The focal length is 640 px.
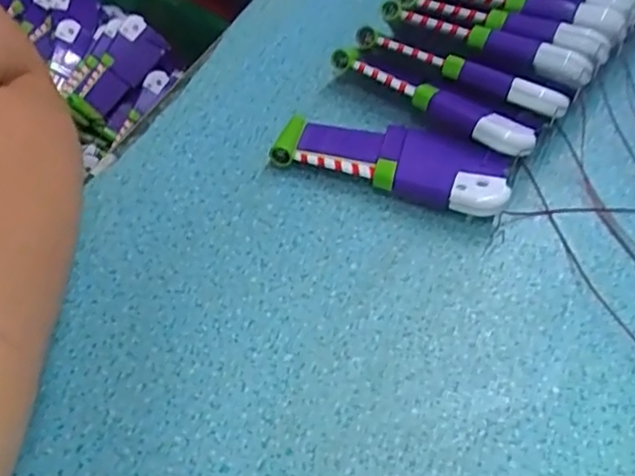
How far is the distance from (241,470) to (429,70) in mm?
224

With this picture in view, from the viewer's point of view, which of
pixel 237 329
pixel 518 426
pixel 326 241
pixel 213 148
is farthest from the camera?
pixel 213 148

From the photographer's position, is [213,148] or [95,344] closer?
[95,344]

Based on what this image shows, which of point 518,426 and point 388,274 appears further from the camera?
point 388,274

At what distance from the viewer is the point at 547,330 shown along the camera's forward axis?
0.29 m

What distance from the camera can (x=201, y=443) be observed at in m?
0.26

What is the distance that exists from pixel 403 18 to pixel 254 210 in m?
0.15

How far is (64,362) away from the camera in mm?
280

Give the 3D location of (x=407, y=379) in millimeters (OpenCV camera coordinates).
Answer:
(39, 60, 274)

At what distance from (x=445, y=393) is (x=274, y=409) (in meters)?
0.07

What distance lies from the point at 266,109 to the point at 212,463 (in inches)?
7.89

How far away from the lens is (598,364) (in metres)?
0.28

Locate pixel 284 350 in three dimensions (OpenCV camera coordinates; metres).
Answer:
(-0.014, 0.049, 0.281)

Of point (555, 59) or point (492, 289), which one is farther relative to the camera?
point (555, 59)

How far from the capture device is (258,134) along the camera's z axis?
0.36 m

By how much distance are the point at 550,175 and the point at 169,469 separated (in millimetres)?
238

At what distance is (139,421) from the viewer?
0.869ft

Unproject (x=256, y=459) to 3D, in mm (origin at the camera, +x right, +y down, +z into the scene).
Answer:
(-24, 88, 256)

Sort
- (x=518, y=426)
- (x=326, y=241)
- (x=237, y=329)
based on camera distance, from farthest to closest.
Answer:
(x=326, y=241)
(x=237, y=329)
(x=518, y=426)

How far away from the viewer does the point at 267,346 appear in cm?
28.3

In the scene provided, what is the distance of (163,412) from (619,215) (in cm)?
24.1

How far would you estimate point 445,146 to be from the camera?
0.33 meters

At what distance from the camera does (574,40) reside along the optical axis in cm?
34.5
